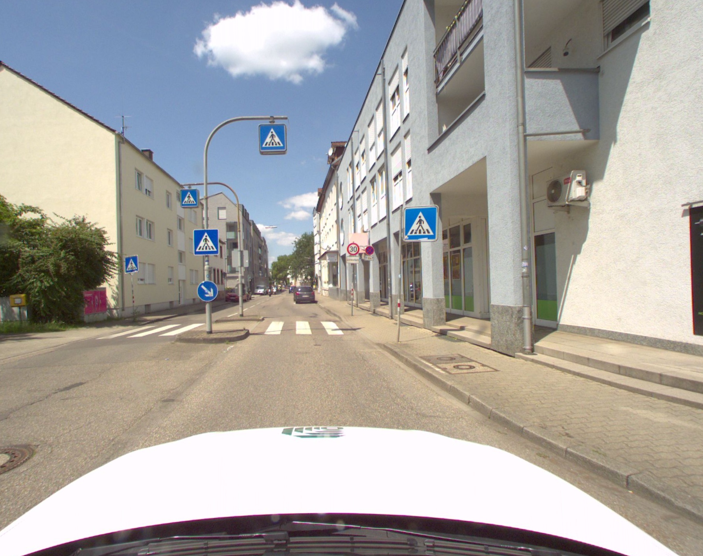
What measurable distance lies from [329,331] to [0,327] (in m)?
12.9

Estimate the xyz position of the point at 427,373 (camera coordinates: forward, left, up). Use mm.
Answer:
(6235, -1172, -1507)

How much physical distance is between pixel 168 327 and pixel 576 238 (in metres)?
13.5

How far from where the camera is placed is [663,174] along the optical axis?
21.3 feet

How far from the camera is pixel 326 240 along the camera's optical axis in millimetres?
43089

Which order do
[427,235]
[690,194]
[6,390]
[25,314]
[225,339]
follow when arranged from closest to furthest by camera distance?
[6,390] < [690,194] < [427,235] < [225,339] < [25,314]

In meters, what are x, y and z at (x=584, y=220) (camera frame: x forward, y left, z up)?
(8.06, -4.49, 1.11)

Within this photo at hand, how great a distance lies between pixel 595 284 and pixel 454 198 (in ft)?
15.8

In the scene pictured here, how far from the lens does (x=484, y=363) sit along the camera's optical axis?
6.75 m

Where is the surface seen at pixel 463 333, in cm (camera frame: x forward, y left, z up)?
(946, -260, -132)

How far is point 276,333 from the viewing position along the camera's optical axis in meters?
12.0

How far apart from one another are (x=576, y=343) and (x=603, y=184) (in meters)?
2.93

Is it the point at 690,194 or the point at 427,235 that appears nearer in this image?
the point at 690,194

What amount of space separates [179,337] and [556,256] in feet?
31.2

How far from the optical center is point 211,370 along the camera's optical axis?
21.7 ft

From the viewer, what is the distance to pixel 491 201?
795cm

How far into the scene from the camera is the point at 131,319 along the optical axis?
54.3ft

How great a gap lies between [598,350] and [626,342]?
3.20ft

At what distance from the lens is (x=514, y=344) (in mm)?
7342

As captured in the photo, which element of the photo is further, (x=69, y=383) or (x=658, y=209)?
(x=658, y=209)

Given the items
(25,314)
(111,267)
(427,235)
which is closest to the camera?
(427,235)

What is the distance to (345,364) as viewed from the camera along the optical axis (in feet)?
23.9

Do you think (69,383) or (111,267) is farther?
(111,267)
